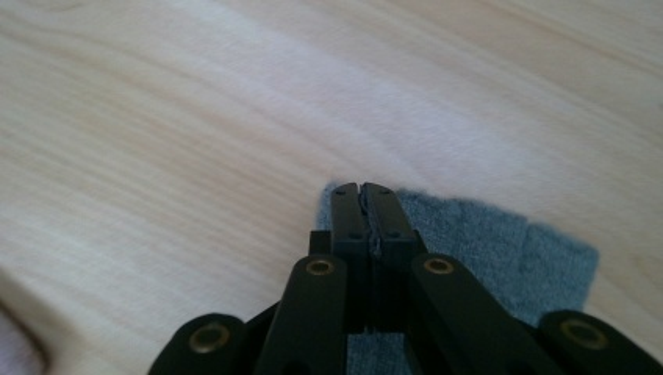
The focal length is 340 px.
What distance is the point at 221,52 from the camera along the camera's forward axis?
0.419ft

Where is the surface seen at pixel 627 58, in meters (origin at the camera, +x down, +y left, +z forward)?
(-0.047, -0.108, 0.123)

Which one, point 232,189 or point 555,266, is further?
point 232,189

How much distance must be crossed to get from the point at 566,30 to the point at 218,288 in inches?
6.15

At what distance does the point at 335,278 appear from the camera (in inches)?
2.63

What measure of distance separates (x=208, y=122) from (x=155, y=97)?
23 mm

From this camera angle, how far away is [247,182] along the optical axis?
0.120 m

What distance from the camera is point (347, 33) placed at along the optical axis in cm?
12.7

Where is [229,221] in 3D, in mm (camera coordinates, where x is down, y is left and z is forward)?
(12, 35, 118)

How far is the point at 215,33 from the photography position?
12.9 centimetres

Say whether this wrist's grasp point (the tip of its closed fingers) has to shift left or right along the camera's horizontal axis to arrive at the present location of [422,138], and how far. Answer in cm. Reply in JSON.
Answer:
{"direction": "right", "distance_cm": 2.4}

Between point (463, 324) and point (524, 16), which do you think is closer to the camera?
point (463, 324)

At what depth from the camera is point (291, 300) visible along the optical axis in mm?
61

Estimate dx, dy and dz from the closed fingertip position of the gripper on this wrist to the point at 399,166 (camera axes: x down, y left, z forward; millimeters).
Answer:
(-14, -15, 7)

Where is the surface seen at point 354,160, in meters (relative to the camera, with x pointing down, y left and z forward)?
(-0.010, -0.008, 0.120)

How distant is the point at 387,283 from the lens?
7.6cm

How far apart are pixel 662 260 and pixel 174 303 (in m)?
0.164

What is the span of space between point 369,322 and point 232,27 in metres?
0.115

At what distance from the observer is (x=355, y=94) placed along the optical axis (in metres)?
0.124

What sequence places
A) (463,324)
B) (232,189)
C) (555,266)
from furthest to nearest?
(232,189) → (555,266) → (463,324)

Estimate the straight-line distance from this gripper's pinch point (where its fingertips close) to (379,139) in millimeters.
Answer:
26

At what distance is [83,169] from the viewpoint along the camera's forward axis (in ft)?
0.403

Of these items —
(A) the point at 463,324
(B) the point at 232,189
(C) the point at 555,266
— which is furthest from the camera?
(B) the point at 232,189

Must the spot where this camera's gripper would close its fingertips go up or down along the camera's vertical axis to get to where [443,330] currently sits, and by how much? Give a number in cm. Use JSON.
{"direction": "down", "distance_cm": 1.7}

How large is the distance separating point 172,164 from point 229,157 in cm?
2.1

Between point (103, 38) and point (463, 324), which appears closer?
point (463, 324)

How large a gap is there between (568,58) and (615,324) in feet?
0.305
